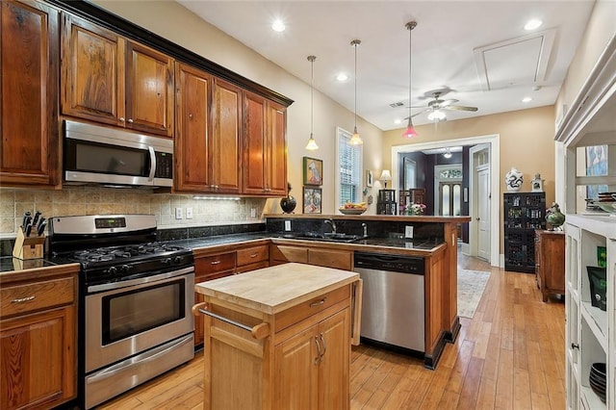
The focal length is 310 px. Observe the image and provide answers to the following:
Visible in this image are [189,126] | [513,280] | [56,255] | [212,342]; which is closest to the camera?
[212,342]

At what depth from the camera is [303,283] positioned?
57.9 inches

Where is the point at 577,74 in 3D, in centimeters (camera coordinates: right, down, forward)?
(341, -165, 387)

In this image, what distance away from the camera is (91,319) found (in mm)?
1896

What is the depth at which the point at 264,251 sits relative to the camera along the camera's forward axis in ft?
10.8

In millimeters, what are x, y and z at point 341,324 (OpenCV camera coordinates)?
(173, 625, 1596)

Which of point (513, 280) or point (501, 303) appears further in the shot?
point (513, 280)

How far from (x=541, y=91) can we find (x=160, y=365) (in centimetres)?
666

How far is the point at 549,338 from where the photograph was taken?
2916 millimetres

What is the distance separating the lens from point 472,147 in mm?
7551

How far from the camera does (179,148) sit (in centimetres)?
277

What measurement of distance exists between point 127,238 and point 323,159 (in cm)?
345

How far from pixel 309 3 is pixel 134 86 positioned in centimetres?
187

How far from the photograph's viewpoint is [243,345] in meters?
1.29

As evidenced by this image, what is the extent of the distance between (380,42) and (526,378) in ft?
12.1

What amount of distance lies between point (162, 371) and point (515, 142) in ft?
22.9

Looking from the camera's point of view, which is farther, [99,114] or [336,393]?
[99,114]

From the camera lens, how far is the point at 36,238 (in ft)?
6.46

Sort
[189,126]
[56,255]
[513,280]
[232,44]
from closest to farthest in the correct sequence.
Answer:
1. [56,255]
2. [189,126]
3. [232,44]
4. [513,280]

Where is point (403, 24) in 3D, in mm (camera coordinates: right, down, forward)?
(1060, -1997, 3385)

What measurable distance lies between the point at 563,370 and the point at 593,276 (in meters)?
1.75

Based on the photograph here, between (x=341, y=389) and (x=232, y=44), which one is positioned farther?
(x=232, y=44)

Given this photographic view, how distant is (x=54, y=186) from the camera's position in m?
2.03
